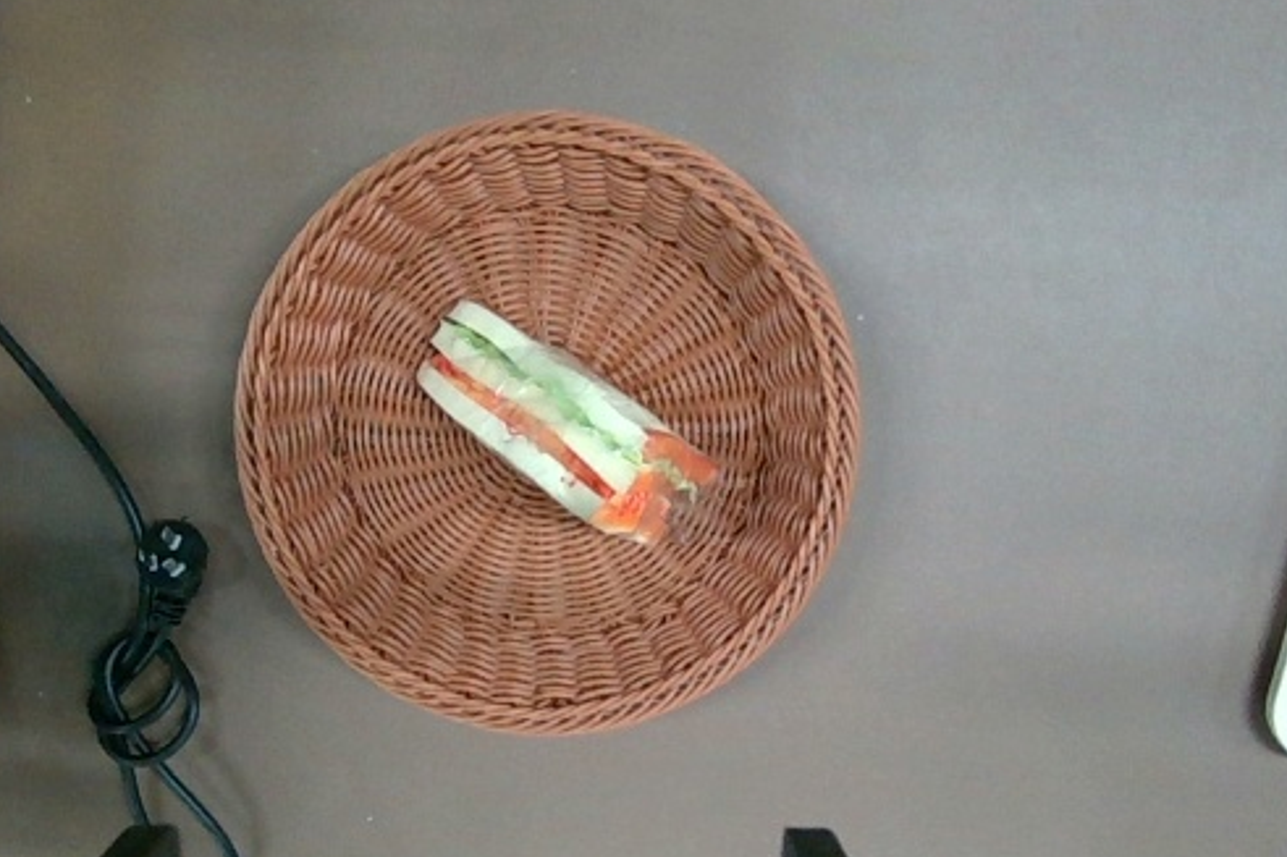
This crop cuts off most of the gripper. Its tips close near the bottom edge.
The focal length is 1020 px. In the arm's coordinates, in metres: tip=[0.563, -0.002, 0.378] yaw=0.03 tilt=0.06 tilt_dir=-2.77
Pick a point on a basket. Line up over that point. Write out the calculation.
Basket: at (491, 609)
Where the gripper would land: (577, 482)
Offset right in the image ≈ -0.046 m
Offset up in the image ≈ -0.067 m
Image right, in the arm's axes = (cos(yaw), sin(yaw)) = (cos(0.03), sin(0.03)) = (1.000, 0.030)
Image up, in the arm's axes = (-sin(yaw), cos(yaw)) = (-0.030, 1.000)
Move = offset right × image right + offset up × image up = -0.046 × (1.000, 0.030) + (-0.067) × (-0.030, 1.000) = (-0.044, -0.068) m
Target = tip + move = (0.563, -0.002) + (-0.044, -0.068) = (0.519, -0.070) m
Length of the move = √((-0.044)² + (-0.068)²) = 0.081 m
Lined up already (within 0.02 m)? 0.081 ≥ 0.02, so no
